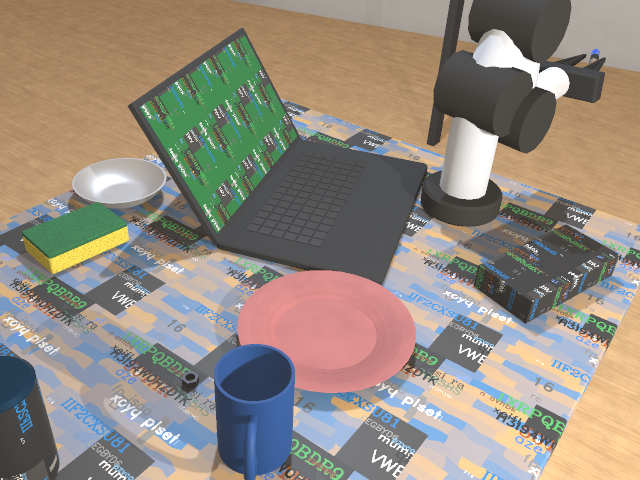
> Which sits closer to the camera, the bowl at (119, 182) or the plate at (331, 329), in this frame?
The plate is nearer the lens.
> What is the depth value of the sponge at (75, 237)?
Roughly 85.8 cm from the viewpoint.
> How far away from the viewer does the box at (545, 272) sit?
Somewhere near 84.1 cm.
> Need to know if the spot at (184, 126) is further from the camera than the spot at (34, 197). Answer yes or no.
no
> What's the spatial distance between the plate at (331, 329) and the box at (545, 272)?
About 29.1 cm.
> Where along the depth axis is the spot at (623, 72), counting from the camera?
Its depth is about 371.0 cm.
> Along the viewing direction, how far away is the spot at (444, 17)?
It's roughly 399.2 cm from the lens.
